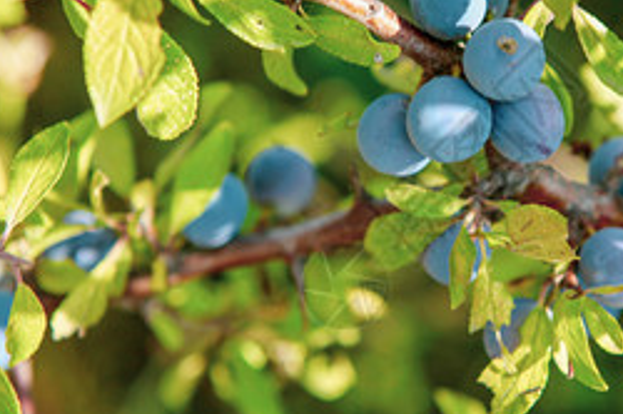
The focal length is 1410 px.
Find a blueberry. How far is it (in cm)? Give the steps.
Position in the image: (449, 120)
Edges: (417, 93), (482, 145)
Apparent size = √((482 − 417)² + (145 − 93)²) = 83 px
Physical size ≈ 1.3 cm
Distance = focal length × physical size / apparent size = 1410 × 1.3 / 83 = 22.1 cm
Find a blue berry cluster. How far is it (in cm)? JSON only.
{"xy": [472, 96], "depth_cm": 21.6}
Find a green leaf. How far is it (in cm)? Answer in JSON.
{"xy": [123, 46], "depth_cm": 17.9}
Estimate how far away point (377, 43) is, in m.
0.21
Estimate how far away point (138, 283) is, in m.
0.29
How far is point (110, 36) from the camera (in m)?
0.18
